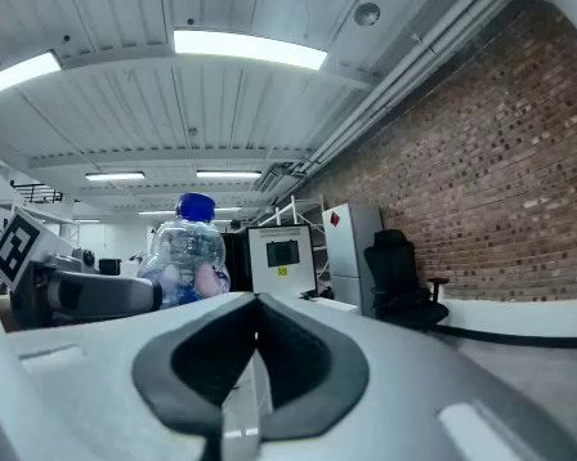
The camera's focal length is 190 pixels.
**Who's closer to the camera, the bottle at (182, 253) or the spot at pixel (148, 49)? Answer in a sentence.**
Of the bottle at (182, 253) and the spot at pixel (148, 49), the one in front from the camera's view is the bottle at (182, 253).

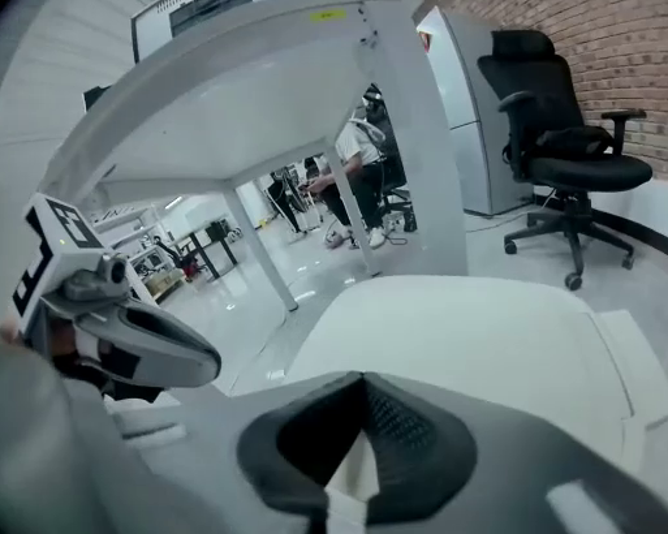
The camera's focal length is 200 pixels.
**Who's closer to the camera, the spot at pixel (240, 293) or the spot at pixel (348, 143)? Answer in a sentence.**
Of the spot at pixel (240, 293) and the spot at pixel (348, 143), the one in front from the camera's view is the spot at pixel (348, 143).

